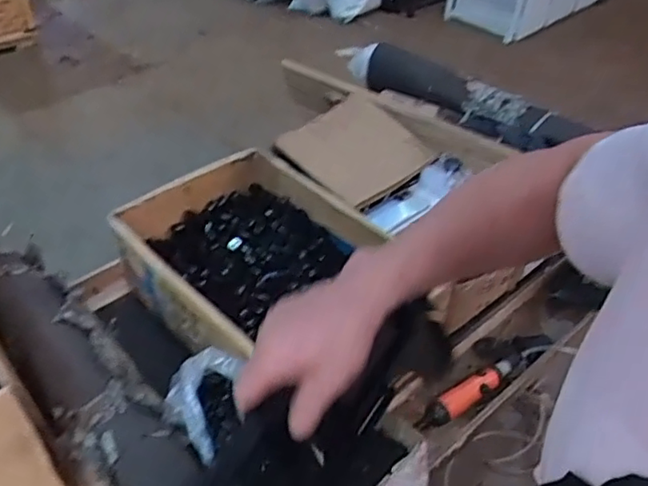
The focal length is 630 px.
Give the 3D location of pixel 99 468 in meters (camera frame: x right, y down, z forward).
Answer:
(-0.269, 0.271, 0.751)

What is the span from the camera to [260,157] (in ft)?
4.14

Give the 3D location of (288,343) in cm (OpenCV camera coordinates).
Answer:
(-2.9, 8.3, 51.9)

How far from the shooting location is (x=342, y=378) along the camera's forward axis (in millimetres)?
512

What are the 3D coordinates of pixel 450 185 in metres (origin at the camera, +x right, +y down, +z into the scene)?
(0.262, -0.121, 1.304)

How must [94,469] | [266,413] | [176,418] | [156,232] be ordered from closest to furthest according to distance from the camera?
[266,413] < [94,469] < [176,418] < [156,232]

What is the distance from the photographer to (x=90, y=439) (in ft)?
2.53

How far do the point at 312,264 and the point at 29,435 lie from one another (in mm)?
590

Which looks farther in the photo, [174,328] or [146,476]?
[174,328]

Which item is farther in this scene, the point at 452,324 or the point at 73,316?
the point at 452,324

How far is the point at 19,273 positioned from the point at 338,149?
26.16 inches

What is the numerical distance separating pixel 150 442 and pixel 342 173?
2.453 ft

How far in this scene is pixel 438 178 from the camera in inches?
52.57

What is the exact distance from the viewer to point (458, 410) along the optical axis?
3.443ft

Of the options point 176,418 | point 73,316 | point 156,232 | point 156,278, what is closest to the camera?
point 176,418

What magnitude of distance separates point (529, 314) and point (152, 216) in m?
0.77

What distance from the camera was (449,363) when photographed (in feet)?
3.86

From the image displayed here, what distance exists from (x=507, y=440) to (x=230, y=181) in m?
0.99

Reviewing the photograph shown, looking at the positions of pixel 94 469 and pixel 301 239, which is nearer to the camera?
pixel 94 469

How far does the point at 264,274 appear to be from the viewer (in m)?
1.18

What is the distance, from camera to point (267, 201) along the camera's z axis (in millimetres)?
1287

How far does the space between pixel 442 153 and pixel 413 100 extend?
0.656 feet

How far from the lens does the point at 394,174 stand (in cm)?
136.9
